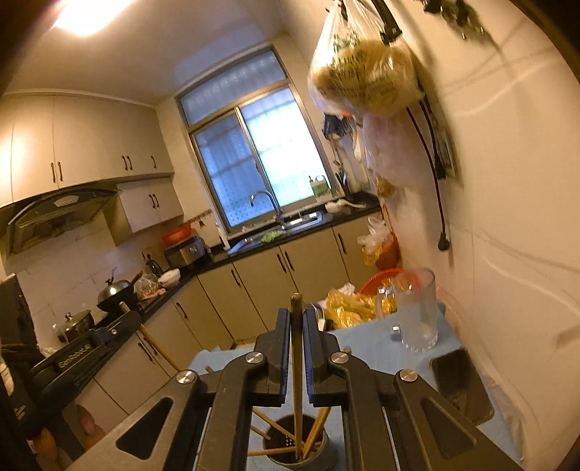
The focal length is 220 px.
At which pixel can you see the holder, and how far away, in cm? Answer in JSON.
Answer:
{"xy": [280, 440], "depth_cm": 21.9}

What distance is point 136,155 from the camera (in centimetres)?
139.0

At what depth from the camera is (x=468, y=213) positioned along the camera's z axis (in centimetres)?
36.9

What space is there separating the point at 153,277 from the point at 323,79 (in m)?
1.64

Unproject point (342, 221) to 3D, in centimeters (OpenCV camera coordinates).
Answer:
(30.0, -21.4, 134.8)

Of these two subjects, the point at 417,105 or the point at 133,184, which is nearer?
the point at 417,105

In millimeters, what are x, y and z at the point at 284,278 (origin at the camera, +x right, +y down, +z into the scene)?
(-69, 156, 1537)

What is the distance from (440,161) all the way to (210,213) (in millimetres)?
1999

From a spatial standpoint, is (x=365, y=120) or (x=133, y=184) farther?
(x=133, y=184)

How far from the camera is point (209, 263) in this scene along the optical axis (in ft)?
5.27

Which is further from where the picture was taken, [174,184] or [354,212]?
[174,184]

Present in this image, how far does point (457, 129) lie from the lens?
0.943 feet

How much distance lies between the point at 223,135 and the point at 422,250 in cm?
200.7

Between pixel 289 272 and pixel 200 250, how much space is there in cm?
74.6

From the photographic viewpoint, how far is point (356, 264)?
56.41 inches

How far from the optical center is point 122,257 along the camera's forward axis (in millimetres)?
1467

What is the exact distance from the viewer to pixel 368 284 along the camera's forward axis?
904 mm

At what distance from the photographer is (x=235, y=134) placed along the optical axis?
1.87 m
